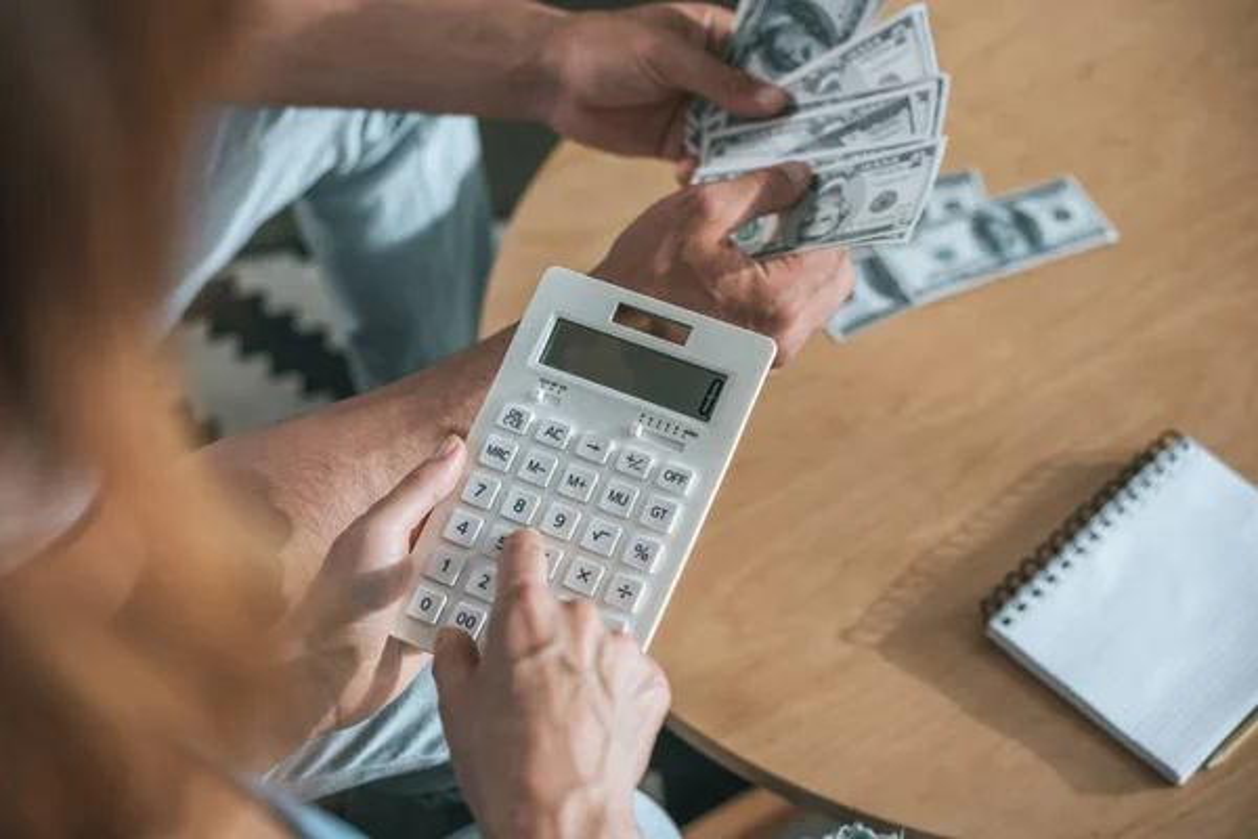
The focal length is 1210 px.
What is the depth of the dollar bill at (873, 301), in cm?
83.0
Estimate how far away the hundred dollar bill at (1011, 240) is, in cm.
84.3
